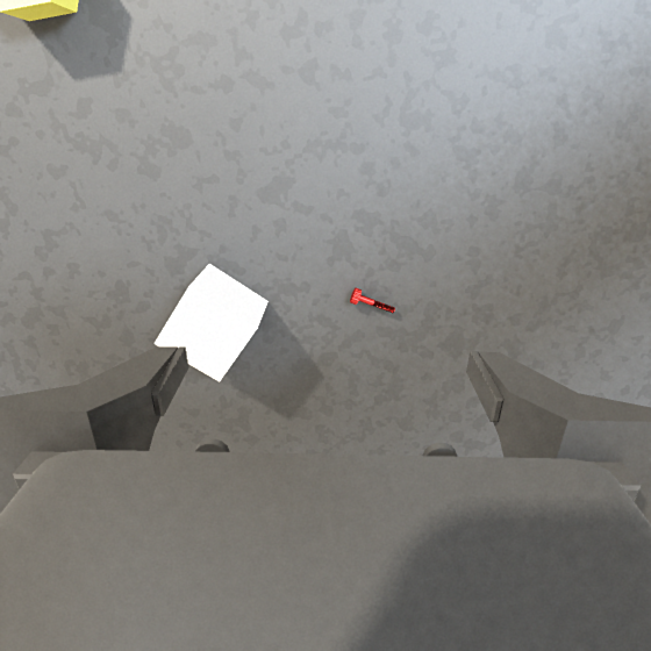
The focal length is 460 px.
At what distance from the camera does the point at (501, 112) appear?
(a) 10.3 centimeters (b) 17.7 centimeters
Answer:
(b) 17.7 centimeters
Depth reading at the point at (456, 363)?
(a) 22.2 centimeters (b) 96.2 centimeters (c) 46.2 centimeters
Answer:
(a) 22.2 centimeters
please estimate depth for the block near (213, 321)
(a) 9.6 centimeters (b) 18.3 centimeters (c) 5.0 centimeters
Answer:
(b) 18.3 centimeters
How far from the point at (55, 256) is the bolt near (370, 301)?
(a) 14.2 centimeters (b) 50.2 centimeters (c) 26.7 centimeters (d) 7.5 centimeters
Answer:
(a) 14.2 centimeters
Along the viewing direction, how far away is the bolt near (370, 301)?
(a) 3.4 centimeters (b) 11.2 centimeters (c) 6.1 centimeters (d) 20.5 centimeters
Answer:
(d) 20.5 centimeters
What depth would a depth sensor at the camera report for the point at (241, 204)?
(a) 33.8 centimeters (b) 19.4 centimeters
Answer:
(b) 19.4 centimeters
